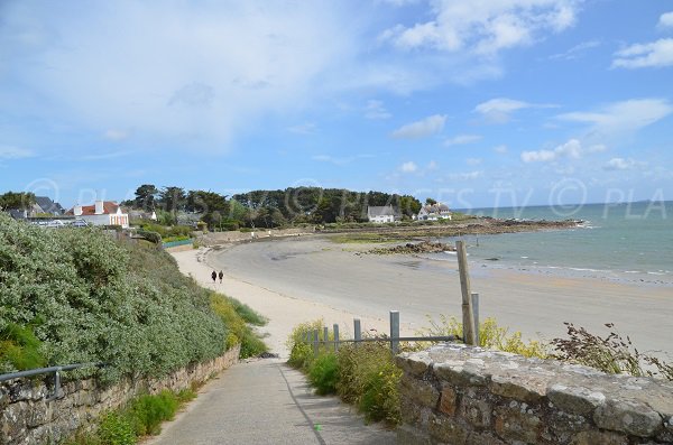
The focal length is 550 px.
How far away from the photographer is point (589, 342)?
5.40 m

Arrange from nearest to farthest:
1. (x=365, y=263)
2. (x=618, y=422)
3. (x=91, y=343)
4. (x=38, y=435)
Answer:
(x=618, y=422) < (x=38, y=435) < (x=91, y=343) < (x=365, y=263)

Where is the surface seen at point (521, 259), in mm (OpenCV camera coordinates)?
(17272, 3465, 51812)

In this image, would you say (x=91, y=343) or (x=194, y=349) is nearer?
(x=91, y=343)

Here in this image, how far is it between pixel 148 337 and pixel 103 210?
72.2 m

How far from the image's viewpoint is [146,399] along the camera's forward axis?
7387mm

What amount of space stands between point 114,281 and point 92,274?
0.98ft

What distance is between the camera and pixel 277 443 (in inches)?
234

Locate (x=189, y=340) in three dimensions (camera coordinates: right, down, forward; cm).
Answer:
(-273, 218, 1023)

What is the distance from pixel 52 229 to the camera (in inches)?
298

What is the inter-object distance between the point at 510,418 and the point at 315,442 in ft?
9.26

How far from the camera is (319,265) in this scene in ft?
177

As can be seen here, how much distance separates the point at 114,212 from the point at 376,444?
245 feet

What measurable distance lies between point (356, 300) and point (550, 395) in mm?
28456

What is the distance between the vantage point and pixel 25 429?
4.63m

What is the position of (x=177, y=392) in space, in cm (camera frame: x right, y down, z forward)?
(-269, 289, 938)

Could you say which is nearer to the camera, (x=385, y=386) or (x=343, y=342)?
(x=385, y=386)

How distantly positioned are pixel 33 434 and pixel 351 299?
2772 centimetres

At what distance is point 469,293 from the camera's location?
19.3ft

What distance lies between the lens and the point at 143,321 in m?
8.19

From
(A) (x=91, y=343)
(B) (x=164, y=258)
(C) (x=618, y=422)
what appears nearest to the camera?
(C) (x=618, y=422)

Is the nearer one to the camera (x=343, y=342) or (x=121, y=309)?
(x=121, y=309)

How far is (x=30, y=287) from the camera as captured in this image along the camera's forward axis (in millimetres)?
5543
